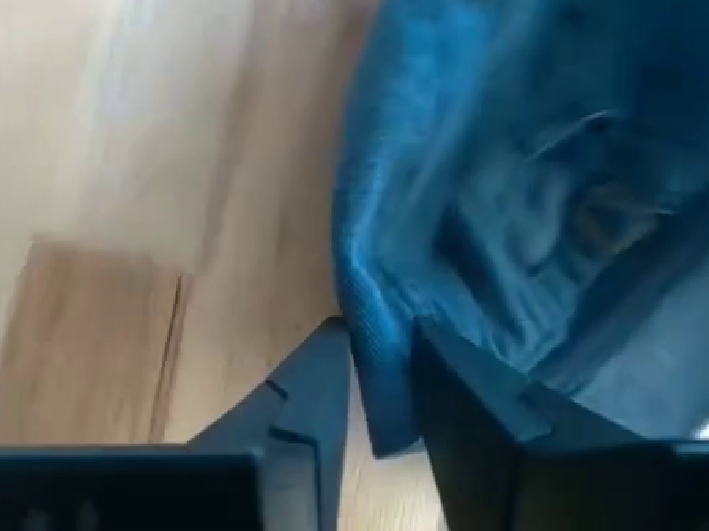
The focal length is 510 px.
**Question:** Give the up/down error between the gripper's forward axis and the denim, measured in the wrist camera view.
**Answer:** 1.5 cm up

**Question:** how much further does the gripper need to advance to be level with the denim
**Answer:** 4.1 cm

**Question:** Lateral shift needed to align the end effector with the denim?
**Answer:** 5.8 cm right

